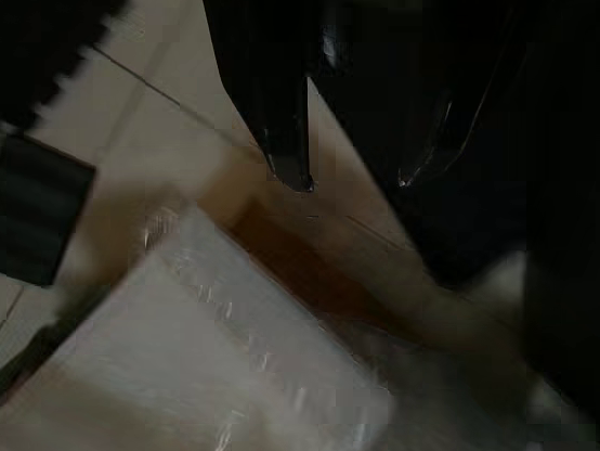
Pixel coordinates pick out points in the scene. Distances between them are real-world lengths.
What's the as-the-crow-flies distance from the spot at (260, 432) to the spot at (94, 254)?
51.1 centimetres.
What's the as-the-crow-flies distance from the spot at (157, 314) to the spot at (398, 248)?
49.8 centimetres.
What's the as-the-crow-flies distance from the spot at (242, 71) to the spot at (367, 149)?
64.7 centimetres.
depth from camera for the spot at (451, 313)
78.8 centimetres.
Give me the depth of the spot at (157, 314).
34.0 centimetres.
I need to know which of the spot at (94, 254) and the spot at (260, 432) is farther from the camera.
The spot at (94, 254).
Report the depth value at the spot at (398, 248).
74.8 centimetres.
